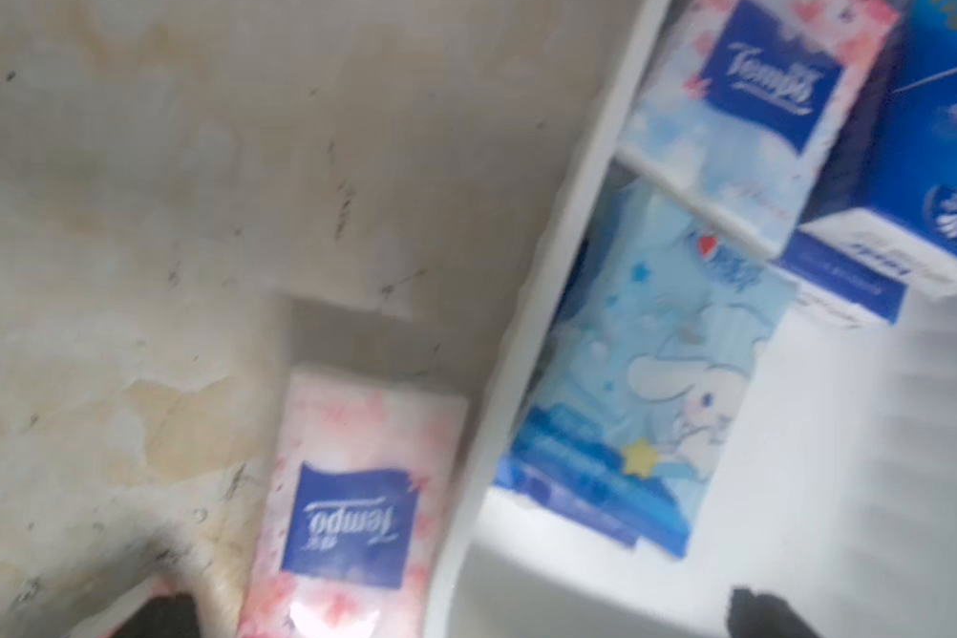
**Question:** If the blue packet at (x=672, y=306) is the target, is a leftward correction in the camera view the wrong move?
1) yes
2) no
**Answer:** 1)

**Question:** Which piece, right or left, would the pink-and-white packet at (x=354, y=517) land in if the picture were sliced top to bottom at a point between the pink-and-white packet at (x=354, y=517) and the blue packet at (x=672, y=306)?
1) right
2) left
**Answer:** 2)

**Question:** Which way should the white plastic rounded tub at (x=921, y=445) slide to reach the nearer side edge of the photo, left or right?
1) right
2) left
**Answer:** 1)

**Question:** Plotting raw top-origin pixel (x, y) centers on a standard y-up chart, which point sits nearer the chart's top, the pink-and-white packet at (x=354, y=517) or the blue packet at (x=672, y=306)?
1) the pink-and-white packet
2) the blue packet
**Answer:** 1)

